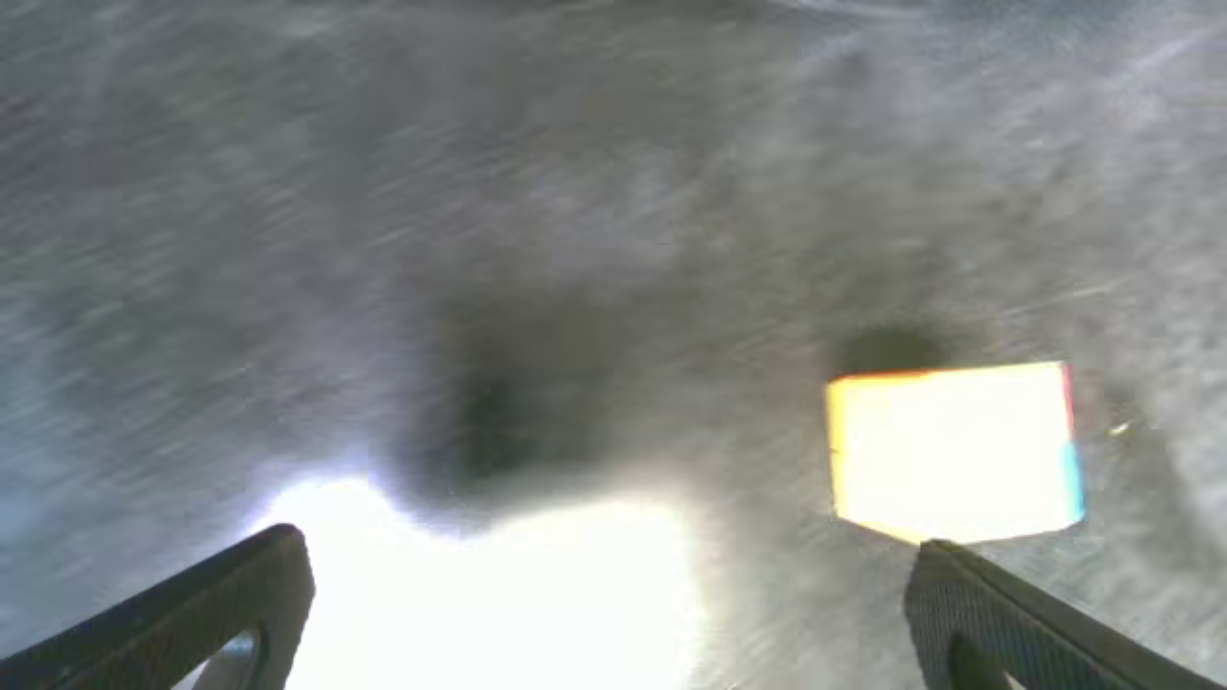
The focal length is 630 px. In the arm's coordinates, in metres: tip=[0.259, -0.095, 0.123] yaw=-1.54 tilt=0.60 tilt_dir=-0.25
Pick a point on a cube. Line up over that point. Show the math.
Cube: pixel (953, 451)
Where the gripper would land: (547, 465)
Error right in the picture ≈ 0.116 m
Error up in the picture ≈ 0.010 m
Picture right, in the arm's axes = (cos(yaw), sin(yaw)) = (cos(-1.54), sin(-1.54)) = (0.031, -1.000)
Picture up, in the arm's axes = (-sin(yaw), cos(yaw)) = (1.000, 0.031)
Move = error right × picture right + error up × picture up = 0.116 × (0.031, -1.000) + 0.010 × (1.000, 0.031) = (0.014, -0.116) m
Target = tip + move = (0.259, -0.095) + (0.014, -0.116) = (0.273, -0.211) m
Length of the move = √(0.014² + (-0.116)²) = 0.117 m
Lined up already (within 0.02 m)? 0.117 ≥ 0.02, so no
